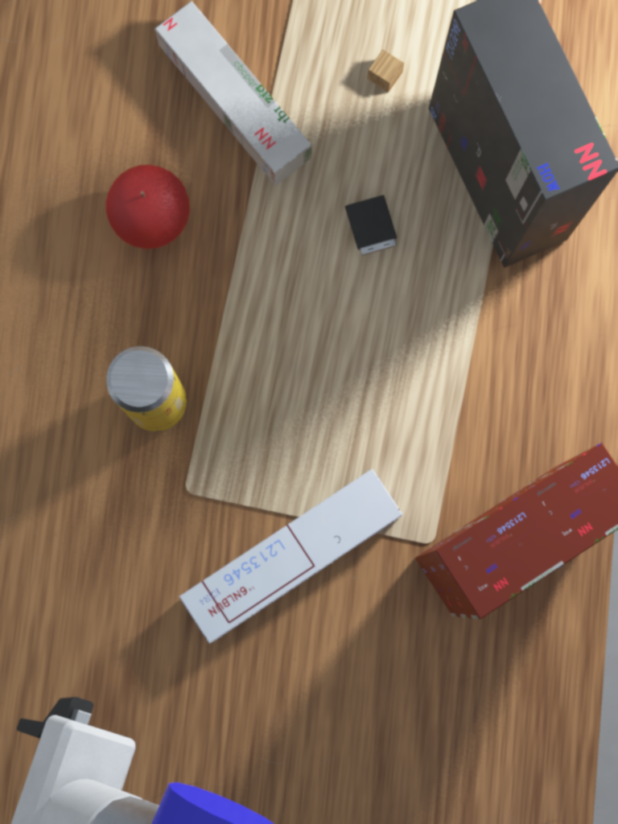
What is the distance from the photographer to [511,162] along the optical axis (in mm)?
1084

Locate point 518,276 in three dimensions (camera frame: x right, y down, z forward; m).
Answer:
(0.187, -0.121, 1.255)

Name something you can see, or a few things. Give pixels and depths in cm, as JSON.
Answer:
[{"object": "box", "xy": [290, 556], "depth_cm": 118.3}, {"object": "plug", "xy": [372, 224], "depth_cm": 124.9}]

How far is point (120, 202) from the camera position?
3.930 ft

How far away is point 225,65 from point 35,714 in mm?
587

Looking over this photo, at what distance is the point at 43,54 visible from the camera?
4.200ft

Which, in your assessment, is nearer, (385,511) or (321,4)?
(385,511)

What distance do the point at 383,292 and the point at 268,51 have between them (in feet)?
0.811

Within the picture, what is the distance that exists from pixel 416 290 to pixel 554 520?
0.300 meters

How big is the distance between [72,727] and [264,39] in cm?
71.8

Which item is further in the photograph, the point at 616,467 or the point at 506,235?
the point at 506,235

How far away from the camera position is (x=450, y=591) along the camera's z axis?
1107 millimetres

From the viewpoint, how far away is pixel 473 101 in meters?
1.114

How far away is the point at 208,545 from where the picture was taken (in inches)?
48.10

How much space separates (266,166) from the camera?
48.65 inches

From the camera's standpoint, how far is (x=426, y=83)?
1.275 metres

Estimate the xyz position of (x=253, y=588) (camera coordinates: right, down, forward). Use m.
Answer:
(-0.046, 0.148, 1.180)
